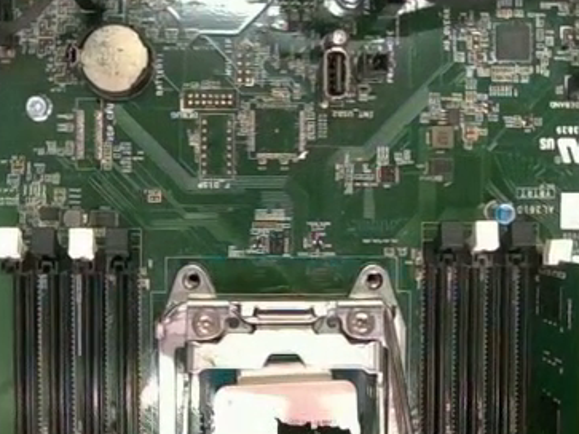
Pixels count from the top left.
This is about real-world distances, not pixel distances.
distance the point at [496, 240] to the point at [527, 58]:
6.2 cm
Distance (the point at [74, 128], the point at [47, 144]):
1.0 cm
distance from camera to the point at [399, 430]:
19.9 cm
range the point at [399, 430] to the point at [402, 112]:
10.0 cm
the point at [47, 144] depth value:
19.2 cm
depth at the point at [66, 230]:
19.3 cm
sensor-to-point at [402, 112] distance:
19.9 cm
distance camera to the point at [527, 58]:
20.1 cm
